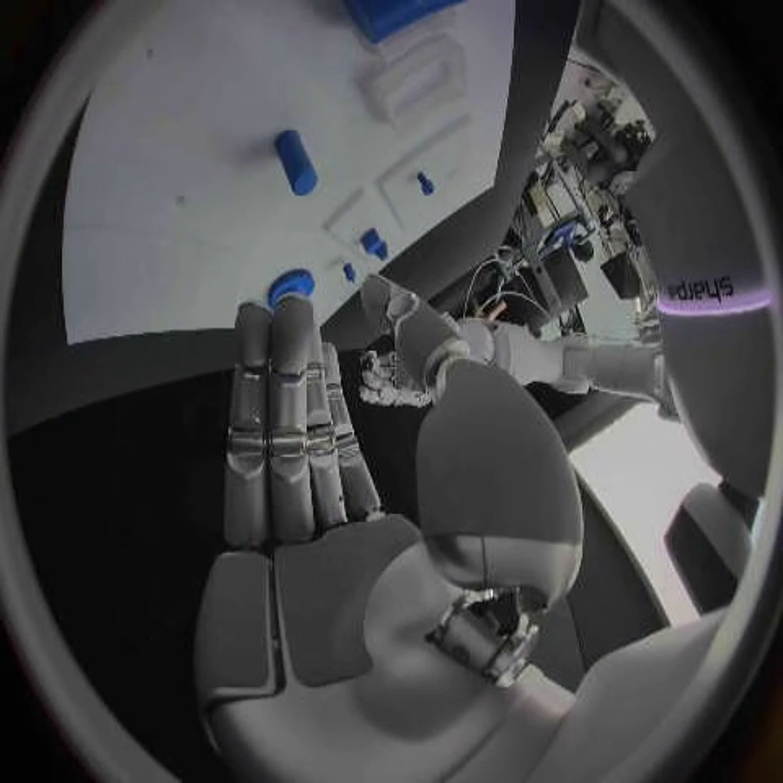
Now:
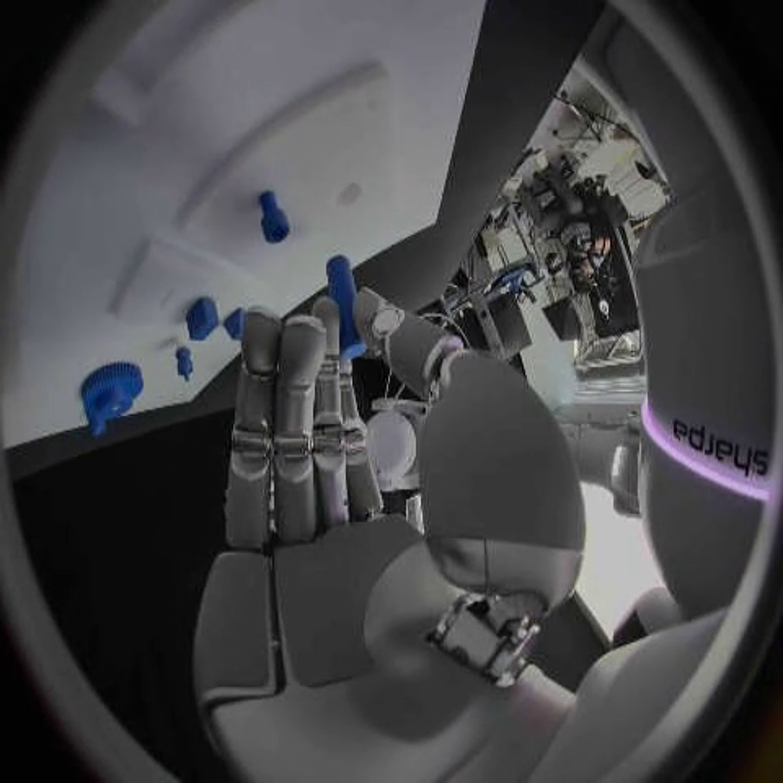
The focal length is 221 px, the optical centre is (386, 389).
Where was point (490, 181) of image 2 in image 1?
[524, 153]
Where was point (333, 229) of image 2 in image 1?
[439, 191]
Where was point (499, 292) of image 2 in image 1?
[553, 248]
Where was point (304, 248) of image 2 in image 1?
[423, 203]
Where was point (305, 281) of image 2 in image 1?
[417, 226]
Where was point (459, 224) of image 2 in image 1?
[508, 184]
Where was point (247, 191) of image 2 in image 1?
[411, 170]
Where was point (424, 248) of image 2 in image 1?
[486, 204]
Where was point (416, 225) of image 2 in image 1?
[479, 188]
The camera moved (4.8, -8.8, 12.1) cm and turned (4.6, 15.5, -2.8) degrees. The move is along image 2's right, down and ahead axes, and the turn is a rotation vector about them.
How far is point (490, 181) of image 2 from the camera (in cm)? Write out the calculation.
In image 1: (524, 153)
Lens distortion: too large to triangulate
Depth ≈ 17.3 cm
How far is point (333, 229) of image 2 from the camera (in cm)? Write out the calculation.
In image 1: (439, 191)
Lens distortion: too large to triangulate
Depth ≈ 14.2 cm
